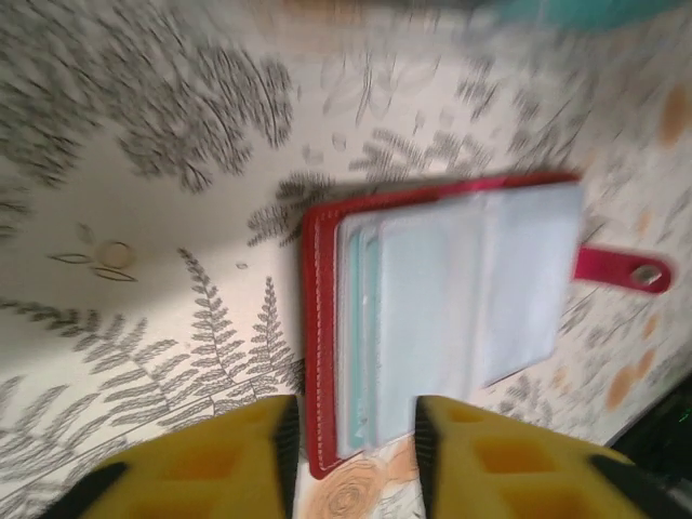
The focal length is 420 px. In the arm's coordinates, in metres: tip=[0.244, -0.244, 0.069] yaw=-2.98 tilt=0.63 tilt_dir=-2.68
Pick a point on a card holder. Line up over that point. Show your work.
Card holder: pixel (433, 314)
Going straight down, the gripper lands at: (261, 331)
Offset right in the image ≈ 0.066 m
Offset up in the image ≈ -0.007 m, ignoring height (the point only appears above the landing spot because of the viewpoint)
Image right, in the arm's axes = (cos(yaw), sin(yaw)) = (cos(-2.98), sin(-2.98)) = (-0.987, -0.161)
Image up, in the arm's axes = (-sin(yaw), cos(yaw)) = (0.161, -0.987)
Move = offset right × image right + offset up × image up = 0.066 × (-0.987, -0.161) + (-0.007) × (0.161, -0.987) = (-0.066, -0.004) m
Target = tip + move = (0.244, -0.244) + (-0.066, -0.004) = (0.178, -0.248) m
Distance to move = √((-0.066)² + (-0.004)²) = 0.066 m
Lined up to begin with (within 0.02 m)? 0.066 ≥ 0.02, so no
